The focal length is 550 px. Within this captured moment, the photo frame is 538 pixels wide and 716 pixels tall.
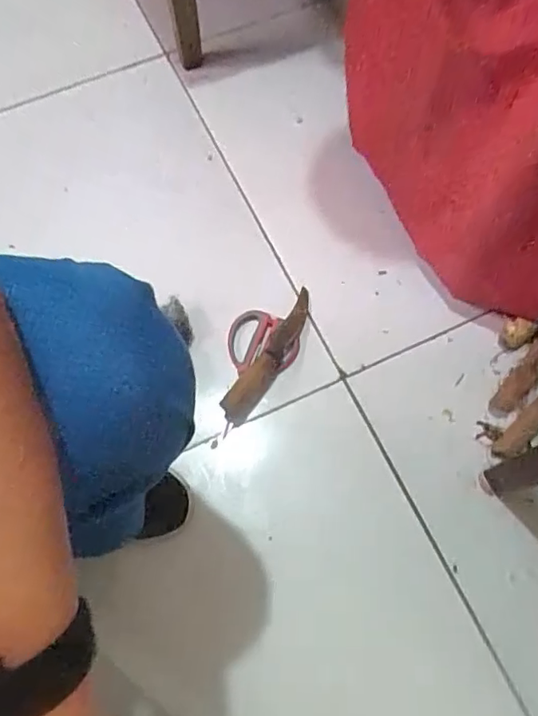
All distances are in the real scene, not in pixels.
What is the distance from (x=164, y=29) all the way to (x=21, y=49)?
1.359ft

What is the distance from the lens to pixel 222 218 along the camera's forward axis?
80.7cm

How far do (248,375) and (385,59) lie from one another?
0.40 metres

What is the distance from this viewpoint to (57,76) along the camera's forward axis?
1.02m

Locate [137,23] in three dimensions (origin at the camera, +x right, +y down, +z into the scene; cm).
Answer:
(-19.6, -50.0, 82.6)

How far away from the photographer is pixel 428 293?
69.7cm

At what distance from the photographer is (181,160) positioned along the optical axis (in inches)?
30.74

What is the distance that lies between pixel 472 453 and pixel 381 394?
0.410 ft

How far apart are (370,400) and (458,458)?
12.2 cm

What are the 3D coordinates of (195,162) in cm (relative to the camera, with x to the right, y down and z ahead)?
(-10.3, -27.5, 77.7)

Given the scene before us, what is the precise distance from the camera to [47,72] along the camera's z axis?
1.03 metres

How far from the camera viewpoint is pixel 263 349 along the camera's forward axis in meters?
0.67

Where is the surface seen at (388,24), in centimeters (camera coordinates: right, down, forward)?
(13.2, -36.8, 61.0)

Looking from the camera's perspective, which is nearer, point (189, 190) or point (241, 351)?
point (241, 351)

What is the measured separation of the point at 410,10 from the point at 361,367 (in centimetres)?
38.5

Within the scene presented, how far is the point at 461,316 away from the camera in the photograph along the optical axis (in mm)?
693

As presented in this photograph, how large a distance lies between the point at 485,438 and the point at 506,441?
2.2 cm

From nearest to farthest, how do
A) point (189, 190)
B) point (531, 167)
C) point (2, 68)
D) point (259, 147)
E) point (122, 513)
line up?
point (122, 513)
point (531, 167)
point (189, 190)
point (259, 147)
point (2, 68)

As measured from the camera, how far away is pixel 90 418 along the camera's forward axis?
270 mm

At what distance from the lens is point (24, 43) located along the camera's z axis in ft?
3.39

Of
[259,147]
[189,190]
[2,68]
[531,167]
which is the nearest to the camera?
[531,167]

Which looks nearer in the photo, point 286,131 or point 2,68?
point 286,131
